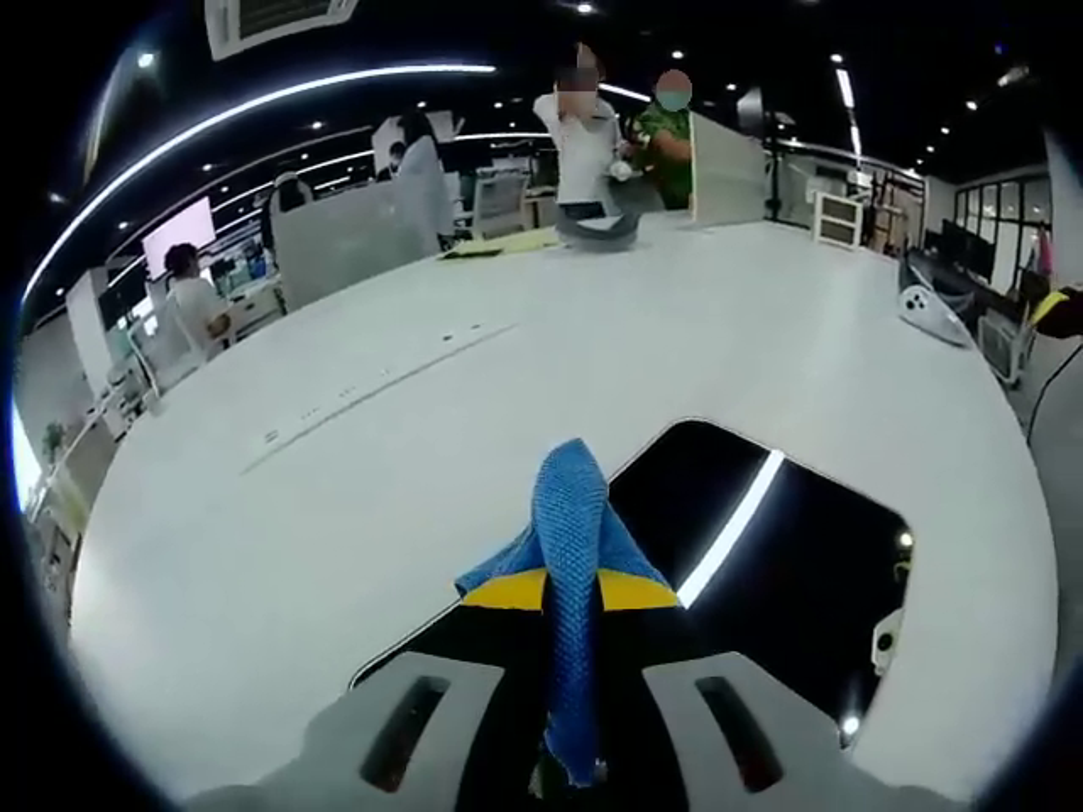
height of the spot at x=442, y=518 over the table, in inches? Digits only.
0.0
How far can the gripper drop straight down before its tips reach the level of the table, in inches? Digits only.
0.8
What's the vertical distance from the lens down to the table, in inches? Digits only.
5.3
